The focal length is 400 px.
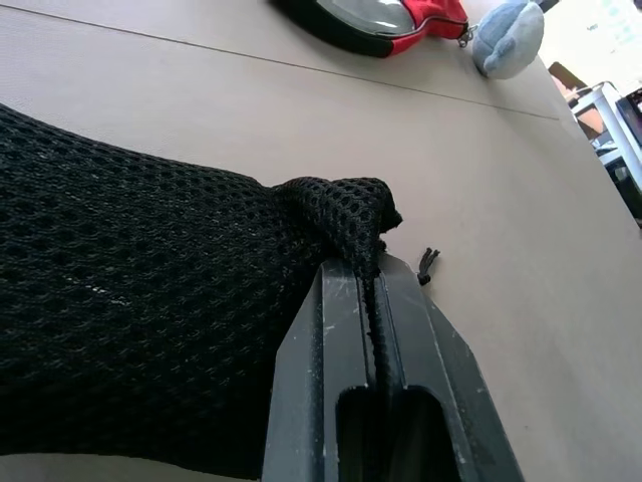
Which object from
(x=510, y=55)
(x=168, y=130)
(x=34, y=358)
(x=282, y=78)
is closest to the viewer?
(x=34, y=358)

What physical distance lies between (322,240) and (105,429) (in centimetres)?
5.7

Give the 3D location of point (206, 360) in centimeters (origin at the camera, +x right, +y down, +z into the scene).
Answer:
(-2.2, 2.2, 7.4)

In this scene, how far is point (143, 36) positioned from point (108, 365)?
0.522 feet

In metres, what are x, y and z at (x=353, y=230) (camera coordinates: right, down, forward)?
(0.007, -0.003, 0.082)

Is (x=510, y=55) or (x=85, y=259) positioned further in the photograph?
(x=510, y=55)

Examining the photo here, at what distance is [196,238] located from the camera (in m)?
0.090

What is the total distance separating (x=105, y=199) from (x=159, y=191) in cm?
1.3

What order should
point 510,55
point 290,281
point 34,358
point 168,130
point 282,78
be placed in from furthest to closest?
point 510,55 → point 282,78 → point 168,130 → point 290,281 → point 34,358

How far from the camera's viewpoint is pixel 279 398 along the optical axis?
0.055 metres

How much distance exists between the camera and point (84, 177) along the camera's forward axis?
0.293 feet

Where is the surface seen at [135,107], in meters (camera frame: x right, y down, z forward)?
(-0.073, -0.053, 0.154)

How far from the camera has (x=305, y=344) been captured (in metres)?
0.062

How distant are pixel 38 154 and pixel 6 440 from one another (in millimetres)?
60

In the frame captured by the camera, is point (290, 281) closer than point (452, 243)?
Yes

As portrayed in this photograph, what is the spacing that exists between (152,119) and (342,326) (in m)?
0.132

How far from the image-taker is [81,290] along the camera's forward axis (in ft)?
0.237

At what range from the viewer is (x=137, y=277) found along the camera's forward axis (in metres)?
0.078

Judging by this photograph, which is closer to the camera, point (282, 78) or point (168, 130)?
point (168, 130)

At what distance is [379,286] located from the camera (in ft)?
0.237

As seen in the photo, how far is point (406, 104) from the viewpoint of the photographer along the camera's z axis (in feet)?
0.930

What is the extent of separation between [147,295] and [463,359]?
2.31 inches

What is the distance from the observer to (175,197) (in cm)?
9.7
